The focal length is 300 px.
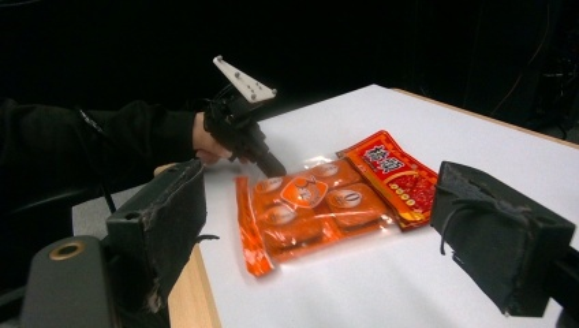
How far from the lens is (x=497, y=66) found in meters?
1.33

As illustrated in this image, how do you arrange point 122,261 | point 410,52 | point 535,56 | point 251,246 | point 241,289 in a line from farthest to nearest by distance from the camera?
point 410,52, point 535,56, point 251,246, point 241,289, point 122,261

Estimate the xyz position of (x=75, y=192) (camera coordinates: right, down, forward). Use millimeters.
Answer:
(-308, 41, 425)

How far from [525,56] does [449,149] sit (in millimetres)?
1205

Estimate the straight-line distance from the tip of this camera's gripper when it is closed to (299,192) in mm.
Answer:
279

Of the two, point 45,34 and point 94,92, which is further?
point 94,92

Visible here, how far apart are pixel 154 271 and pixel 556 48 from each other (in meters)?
1.81

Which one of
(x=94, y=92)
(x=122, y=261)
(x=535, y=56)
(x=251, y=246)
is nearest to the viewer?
(x=122, y=261)

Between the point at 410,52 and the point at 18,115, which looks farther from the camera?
the point at 410,52

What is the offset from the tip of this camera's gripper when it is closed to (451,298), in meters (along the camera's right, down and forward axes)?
(0.131, 0.110, 0.141)

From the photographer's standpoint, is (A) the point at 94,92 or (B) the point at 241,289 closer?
(B) the point at 241,289

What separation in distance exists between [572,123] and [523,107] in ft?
1.02

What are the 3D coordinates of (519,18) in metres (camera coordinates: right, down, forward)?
(0.938, -0.590, 1.199)

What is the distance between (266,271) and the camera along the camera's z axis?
1.009 feet

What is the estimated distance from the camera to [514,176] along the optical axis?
371 mm

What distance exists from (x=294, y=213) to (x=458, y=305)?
0.19 m

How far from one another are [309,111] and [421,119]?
0.23 meters

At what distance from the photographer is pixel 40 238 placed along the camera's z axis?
1.316 ft

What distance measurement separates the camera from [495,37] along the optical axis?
1276 millimetres

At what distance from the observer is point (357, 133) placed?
0.53 metres

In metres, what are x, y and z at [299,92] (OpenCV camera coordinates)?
(0.050, -0.327, 1.366)

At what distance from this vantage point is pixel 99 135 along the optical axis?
0.42 meters

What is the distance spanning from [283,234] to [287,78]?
3.508ft

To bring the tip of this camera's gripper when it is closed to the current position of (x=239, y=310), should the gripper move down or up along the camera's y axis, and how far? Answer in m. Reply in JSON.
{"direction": "down", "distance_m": 0.131}

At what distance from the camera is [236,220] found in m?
0.38

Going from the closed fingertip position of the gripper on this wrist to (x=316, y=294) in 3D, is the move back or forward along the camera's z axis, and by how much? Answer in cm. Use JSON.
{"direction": "forward", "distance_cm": 16.5}

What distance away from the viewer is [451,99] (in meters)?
1.48
